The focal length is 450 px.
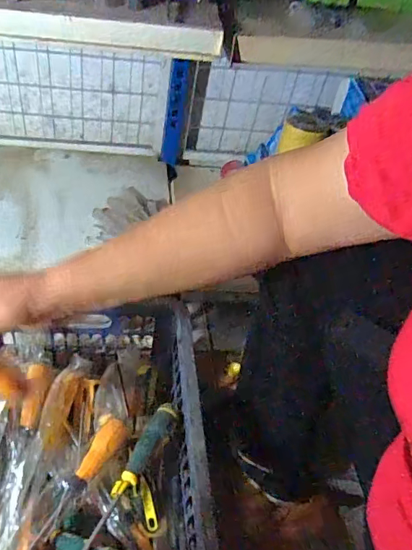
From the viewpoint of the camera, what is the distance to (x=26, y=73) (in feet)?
2.897

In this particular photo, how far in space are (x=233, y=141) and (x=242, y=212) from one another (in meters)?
0.730

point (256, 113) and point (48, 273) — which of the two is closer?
point (48, 273)

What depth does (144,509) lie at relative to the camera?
1.600 feet

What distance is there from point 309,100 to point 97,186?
0.477m

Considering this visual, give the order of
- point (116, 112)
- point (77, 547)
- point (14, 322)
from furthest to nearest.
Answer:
point (116, 112)
point (77, 547)
point (14, 322)

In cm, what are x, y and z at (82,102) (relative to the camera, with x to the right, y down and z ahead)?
(-26.0, -35.0, 94.8)

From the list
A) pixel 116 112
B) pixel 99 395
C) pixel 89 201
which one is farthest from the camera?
pixel 116 112

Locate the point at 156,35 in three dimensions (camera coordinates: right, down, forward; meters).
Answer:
(-0.055, -0.245, 0.496)

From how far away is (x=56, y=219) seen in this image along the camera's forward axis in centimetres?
82.9

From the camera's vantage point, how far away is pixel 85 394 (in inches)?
21.71

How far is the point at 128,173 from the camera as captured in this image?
974 mm

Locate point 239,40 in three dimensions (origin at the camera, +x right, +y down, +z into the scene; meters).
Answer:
(0.031, -0.247, 0.523)

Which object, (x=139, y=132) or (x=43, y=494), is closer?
(x=43, y=494)

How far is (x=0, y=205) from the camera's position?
0.816m

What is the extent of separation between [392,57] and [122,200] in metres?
0.489

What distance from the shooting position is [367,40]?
557 millimetres

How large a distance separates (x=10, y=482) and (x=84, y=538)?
0.341ft

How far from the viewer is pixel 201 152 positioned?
107.1 centimetres

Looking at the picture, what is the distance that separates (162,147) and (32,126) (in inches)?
11.19

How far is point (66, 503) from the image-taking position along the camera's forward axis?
17.70 inches

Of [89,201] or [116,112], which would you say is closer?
[89,201]

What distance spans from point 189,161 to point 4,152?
0.407 meters
